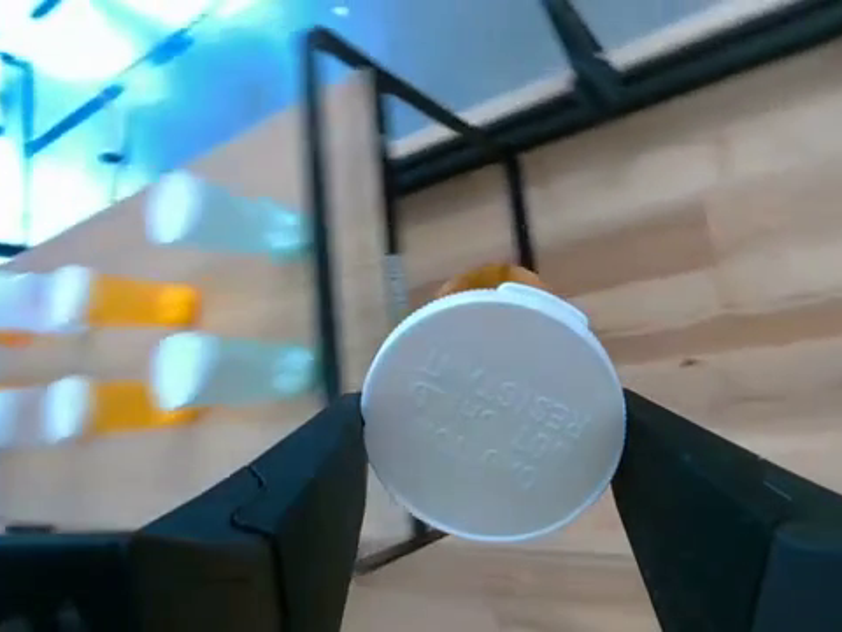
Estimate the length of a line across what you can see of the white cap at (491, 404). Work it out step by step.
Actual size ≈ 4.4 cm
Edges: (469, 292), (519, 540)
Size in pixels = √((519 − 469)² + (540 − 292)²) = 253 px
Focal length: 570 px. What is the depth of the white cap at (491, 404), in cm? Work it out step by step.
Depth = focal length × actual size ÷ size in pixels = 570 × 4.4 ÷ 253 = 9.9 cm
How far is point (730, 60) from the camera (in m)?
0.30
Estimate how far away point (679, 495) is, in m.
0.08
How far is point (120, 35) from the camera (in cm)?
228.6
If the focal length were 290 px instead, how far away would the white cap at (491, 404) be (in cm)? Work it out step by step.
Depth = focal length × actual size ÷ size in pixels = 290 × 4.4 ÷ 253 = 5.0 cm
